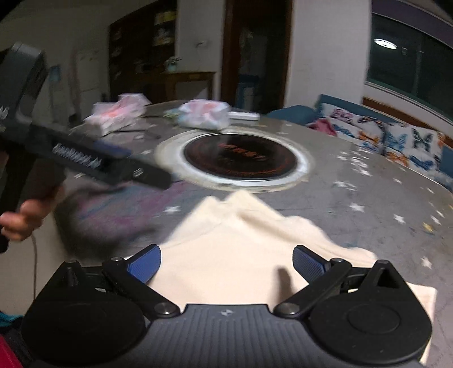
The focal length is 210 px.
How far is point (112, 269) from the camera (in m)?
0.076
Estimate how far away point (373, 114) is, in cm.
141.2
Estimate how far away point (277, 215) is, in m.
0.236
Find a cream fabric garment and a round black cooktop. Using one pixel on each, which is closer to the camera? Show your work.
Cream fabric garment: at (230, 252), depth ≈ 17.5 cm
Round black cooktop: at (228, 155), depth ≈ 40.6 cm
Compare the depths: 17.5 < 40.6
Closer to the camera: cream fabric garment
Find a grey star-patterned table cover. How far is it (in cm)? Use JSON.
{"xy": [368, 202], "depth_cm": 29.0}
